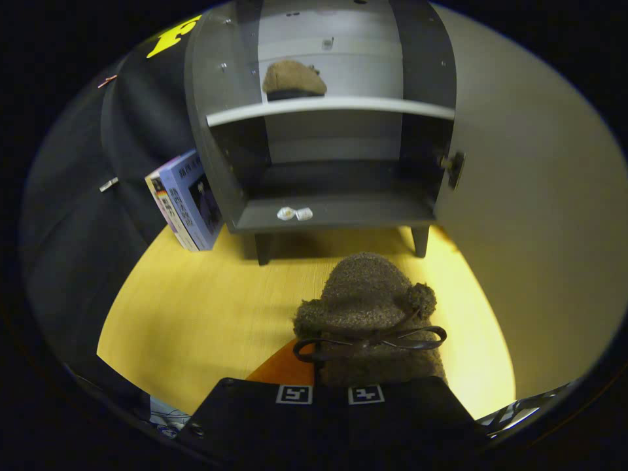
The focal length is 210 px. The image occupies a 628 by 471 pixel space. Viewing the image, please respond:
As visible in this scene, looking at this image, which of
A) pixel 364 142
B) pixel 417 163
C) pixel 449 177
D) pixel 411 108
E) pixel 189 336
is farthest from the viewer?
pixel 364 142

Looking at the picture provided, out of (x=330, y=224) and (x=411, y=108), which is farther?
(x=330, y=224)

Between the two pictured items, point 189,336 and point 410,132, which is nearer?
point 189,336

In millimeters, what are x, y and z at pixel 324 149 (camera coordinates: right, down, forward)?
(23, -271, 546)

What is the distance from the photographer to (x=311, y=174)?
1.583 ft

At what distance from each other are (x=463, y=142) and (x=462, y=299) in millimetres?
307

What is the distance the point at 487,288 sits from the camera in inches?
7.29

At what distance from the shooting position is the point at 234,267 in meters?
0.434

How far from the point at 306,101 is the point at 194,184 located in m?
0.345

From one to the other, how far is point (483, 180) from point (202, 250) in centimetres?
57.8

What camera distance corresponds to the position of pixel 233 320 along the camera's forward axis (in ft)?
1.086

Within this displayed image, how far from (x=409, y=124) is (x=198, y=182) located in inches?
20.50

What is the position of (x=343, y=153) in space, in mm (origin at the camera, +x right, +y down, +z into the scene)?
(76, -261, 549)

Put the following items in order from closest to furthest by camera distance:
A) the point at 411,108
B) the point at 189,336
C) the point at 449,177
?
the point at 411,108 → the point at 449,177 → the point at 189,336

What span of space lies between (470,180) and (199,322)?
500 millimetres

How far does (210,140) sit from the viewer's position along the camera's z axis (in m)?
0.243

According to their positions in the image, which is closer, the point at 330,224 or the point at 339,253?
the point at 330,224

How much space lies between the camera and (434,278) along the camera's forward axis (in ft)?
1.170

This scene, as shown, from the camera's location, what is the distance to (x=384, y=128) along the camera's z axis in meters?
0.482

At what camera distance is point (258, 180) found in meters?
0.466

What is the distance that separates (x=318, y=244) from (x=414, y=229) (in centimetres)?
20.4

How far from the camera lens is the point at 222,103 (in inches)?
9.51

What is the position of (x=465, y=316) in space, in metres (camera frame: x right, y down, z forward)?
(0.262, 0.161, 0.280)
